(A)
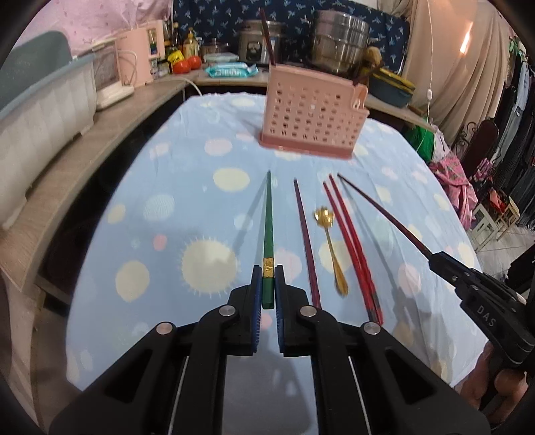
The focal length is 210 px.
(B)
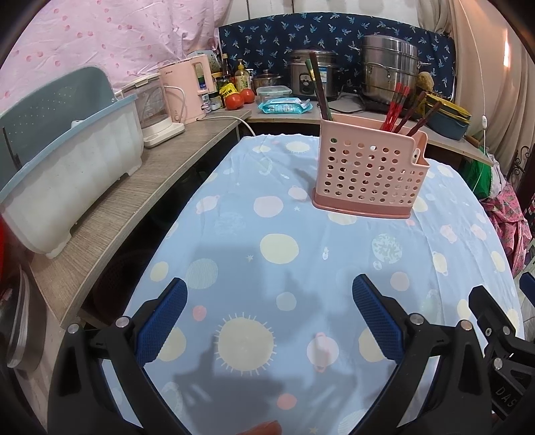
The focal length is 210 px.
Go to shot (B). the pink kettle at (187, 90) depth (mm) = 572
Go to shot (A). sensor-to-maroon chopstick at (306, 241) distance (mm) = 241
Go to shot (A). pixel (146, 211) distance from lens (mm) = 239
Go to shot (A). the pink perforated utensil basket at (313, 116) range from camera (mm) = 307
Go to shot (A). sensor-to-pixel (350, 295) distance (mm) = 204
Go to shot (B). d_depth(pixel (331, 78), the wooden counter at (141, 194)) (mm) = 438
